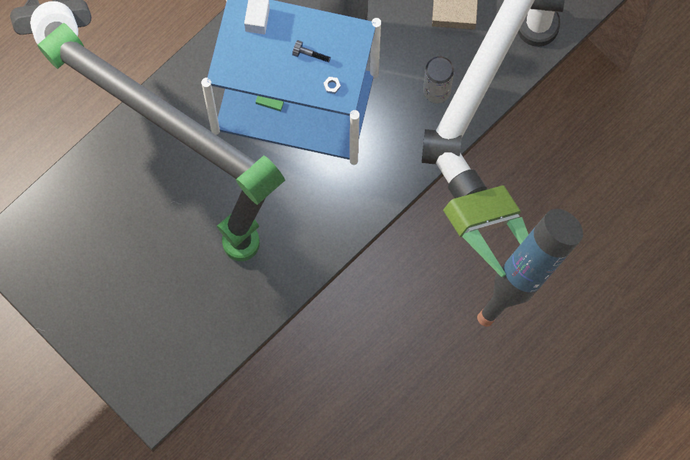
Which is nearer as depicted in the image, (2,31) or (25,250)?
(25,250)

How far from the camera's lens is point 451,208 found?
408.0 cm

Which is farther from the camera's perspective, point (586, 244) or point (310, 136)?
point (586, 244)

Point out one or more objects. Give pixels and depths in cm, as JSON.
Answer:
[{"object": "block", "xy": [269, 103], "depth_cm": 432.8}]

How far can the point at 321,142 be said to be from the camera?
14.189 feet

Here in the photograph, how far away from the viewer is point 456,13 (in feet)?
14.31

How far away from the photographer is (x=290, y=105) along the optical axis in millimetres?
4342

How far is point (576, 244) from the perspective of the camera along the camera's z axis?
395.2 cm

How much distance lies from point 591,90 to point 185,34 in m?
0.91

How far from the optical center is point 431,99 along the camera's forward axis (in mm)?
4337

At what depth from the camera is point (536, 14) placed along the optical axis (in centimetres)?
426.1

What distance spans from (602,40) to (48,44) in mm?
1612

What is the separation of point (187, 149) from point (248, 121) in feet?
0.41

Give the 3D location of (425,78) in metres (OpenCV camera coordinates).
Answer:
(0.151, -0.282, 4.260)

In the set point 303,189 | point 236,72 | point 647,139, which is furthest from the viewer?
point 647,139

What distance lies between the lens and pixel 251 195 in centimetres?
355.5

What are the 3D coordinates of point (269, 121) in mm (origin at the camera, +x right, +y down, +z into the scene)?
(-144, -206, 4335)

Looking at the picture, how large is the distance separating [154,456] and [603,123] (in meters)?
1.22
